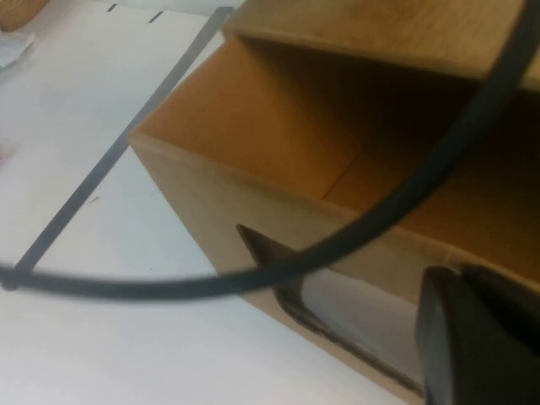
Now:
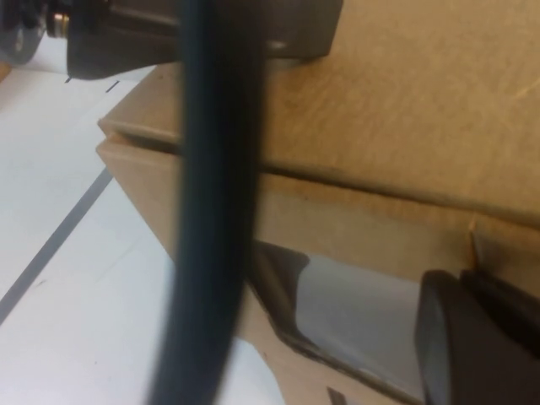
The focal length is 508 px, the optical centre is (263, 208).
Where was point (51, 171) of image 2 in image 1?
[101, 97]
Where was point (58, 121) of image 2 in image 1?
[105, 49]
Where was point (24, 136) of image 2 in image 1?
[72, 62]
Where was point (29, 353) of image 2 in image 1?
[91, 258]
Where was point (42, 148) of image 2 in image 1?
[90, 74]
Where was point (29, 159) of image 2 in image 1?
[79, 84]
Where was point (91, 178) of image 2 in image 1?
[140, 105]
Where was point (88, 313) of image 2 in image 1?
[143, 226]
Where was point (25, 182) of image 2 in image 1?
[76, 106]
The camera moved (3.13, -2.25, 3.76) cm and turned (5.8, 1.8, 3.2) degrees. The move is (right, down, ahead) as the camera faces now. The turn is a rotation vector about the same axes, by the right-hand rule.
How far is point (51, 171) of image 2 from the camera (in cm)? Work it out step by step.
Same point in image 1: (101, 97)
Lens distortion: small
Without the rotation = (101, 97) rotated by (-5.8, -1.8, -3.2) degrees = (81, 159)
Shift in x = 81 − 51 = 30 px
Pixels from centre = 81 − 263 = -182 px
Depth = (focal length × move right − pixels from centre × move ahead) ÷ shift = (508 × 3.13 − (-182) × 3.76) ÷ 30 = (1590.04 − (-684.32)) ÷ 30 = 2274.36 ÷ 30 = 75.8 cm
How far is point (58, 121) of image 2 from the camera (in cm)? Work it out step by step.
Same point in image 1: (105, 49)
Lens distortion: small
Without the rotation = (105, 49) rotated by (-5.8, -1.8, -3.2) degrees = (84, 112)
Shift in x = 84 − 58 = 26 px
Pixels from centre = 84 − 263 = -179 px
Depth = (focal length × move right − pixels from centre × move ahead) ÷ shift = (508 × 3.13 − (-179) × 3.76) ÷ 26 = (1590.04 − (-673.04)) ÷ 26 = 2263.08 ÷ 26 = 87.0 cm
